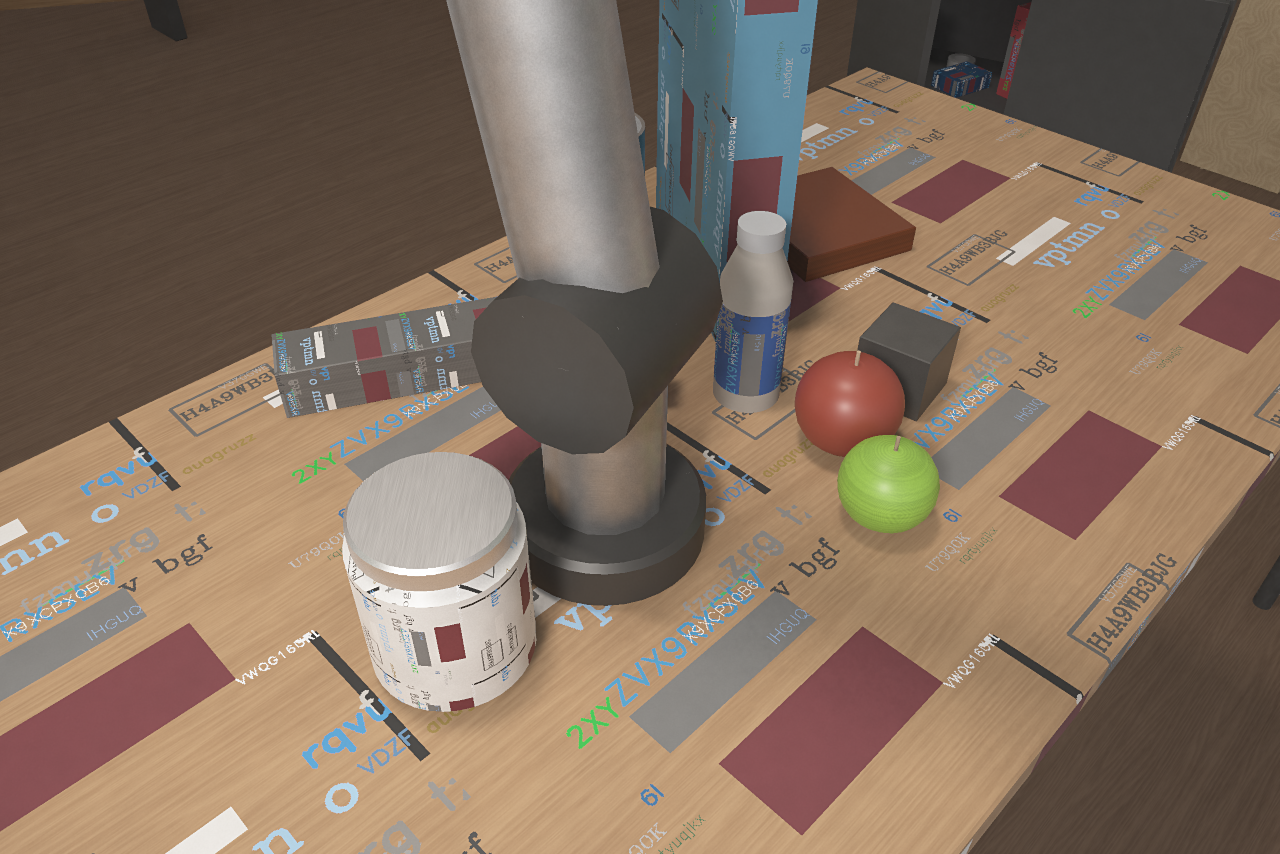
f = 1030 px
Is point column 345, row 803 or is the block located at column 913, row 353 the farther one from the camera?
the block located at column 913, row 353

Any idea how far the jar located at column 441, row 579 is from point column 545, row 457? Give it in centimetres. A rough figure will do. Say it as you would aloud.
twelve centimetres

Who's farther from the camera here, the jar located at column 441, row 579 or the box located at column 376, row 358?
the box

